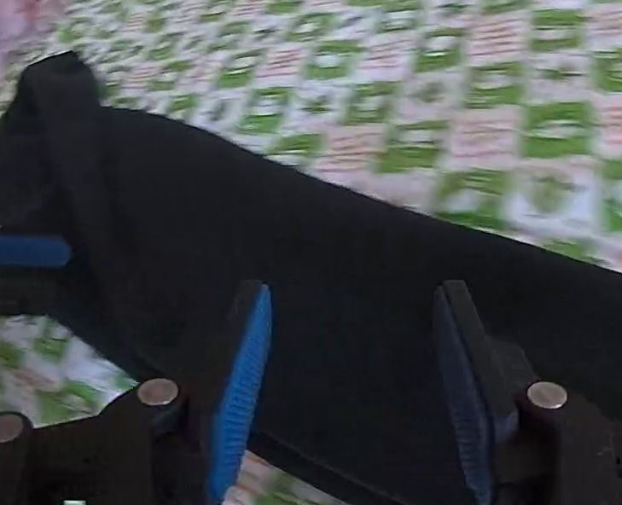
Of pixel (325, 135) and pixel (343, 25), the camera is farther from pixel (343, 25).
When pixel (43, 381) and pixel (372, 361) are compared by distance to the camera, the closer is pixel (372, 361).
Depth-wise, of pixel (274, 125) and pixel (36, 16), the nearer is pixel (274, 125).
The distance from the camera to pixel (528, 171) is 23cm.
